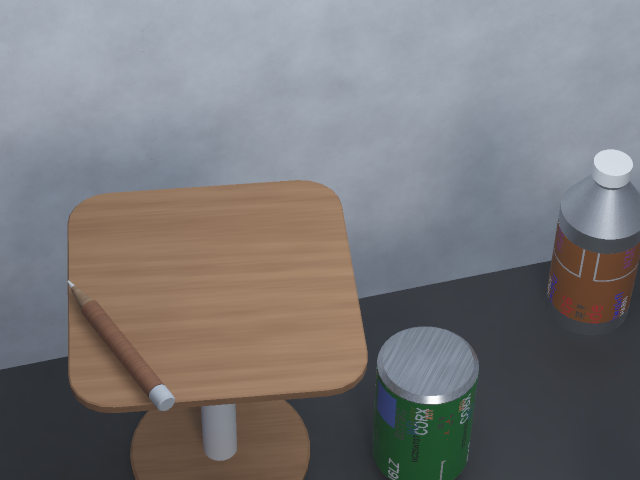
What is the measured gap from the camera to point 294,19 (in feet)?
5.172

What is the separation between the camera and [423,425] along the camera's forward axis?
118.5 centimetres

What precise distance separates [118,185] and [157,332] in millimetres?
584

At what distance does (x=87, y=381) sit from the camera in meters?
1.070

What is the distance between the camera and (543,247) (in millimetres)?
1914

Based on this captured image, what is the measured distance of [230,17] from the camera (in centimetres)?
155.4

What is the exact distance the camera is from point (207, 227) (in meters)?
1.171

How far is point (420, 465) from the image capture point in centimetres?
121.9

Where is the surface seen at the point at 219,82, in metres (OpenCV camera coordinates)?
(-0.098, -0.154, 1.606)

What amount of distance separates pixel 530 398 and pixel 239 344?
31.3 cm

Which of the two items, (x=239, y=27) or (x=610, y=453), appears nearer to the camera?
(x=610, y=453)

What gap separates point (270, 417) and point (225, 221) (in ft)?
0.615

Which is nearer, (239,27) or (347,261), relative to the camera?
(347,261)

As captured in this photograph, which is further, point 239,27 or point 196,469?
point 239,27

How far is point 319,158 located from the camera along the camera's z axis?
67.51 inches

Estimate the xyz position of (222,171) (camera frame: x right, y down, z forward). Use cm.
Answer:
(-10.0, -7.0, 169.0)

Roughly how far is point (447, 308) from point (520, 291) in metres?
0.066

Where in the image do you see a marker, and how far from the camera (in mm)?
[124,351], 1072 mm
